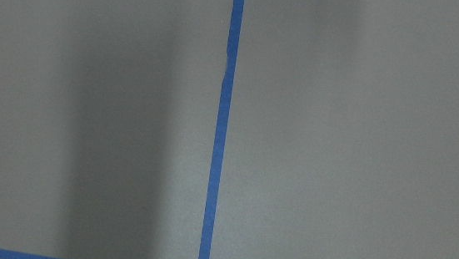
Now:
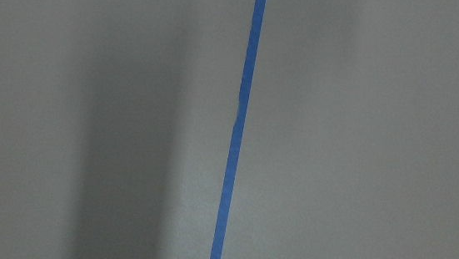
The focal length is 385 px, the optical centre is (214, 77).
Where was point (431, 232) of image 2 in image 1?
[433, 185]
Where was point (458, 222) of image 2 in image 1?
out of view
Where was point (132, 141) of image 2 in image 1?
[116, 103]
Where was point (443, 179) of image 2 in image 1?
[445, 129]
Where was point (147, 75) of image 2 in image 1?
[129, 32]
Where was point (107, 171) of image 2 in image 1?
[92, 135]
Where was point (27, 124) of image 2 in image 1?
[5, 89]
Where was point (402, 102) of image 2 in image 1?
[400, 50]
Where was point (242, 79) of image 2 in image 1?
[230, 33]
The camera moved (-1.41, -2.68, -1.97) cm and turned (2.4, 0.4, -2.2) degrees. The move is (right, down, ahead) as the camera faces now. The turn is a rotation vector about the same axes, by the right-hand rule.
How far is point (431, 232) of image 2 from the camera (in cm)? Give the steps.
Same point in image 1: (433, 185)
Lens distortion: small
With the camera's turn undone = (433, 185) rotated by (-2.4, -0.4, 2.2) degrees = (428, 211)
Parallax in y = 211 - 232 = -21 px
Pixels from centre = 211 - 77 = 134 px
Depth = (focal length * move down - pixels from centre * move ahead) / parallax = (385 * (-2.68) - 134 * (-1.97)) / (-21) = (-1031.8 - (-263.98)) / (-21) = -767.82 / (-21) = 36.6 cm
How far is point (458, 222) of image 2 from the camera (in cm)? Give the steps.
Same point in image 1: out of view, so can't triangulate
Estimated depth: about 36.3 cm
